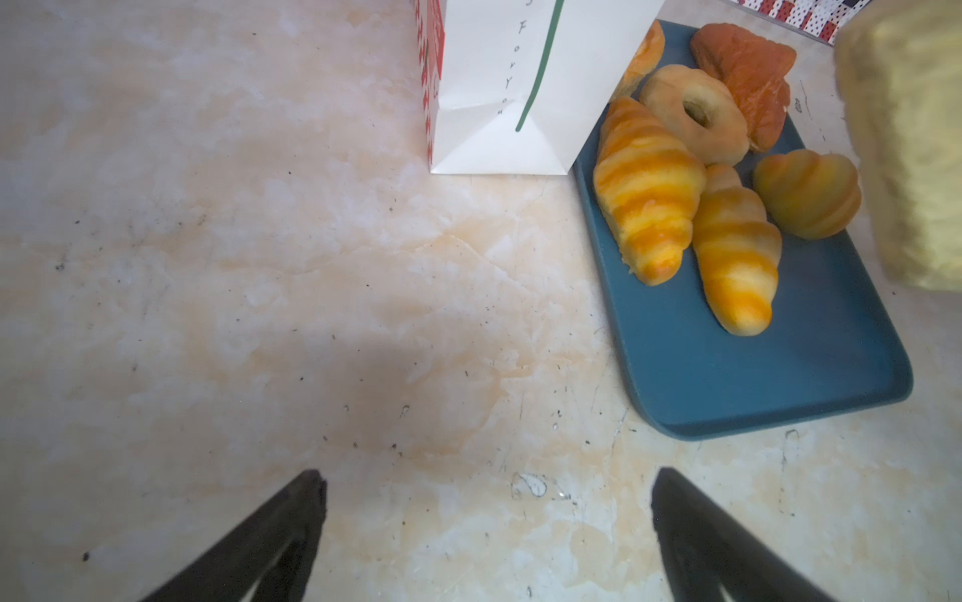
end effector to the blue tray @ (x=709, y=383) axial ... 12.7 centimeters.
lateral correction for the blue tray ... Right by 16.0 centimeters.
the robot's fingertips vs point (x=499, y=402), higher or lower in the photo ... Lower.
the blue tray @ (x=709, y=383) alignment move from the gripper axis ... Right by 16.0 centimeters and down by 7.2 centimeters.
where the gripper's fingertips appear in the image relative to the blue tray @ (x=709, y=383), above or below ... Below.
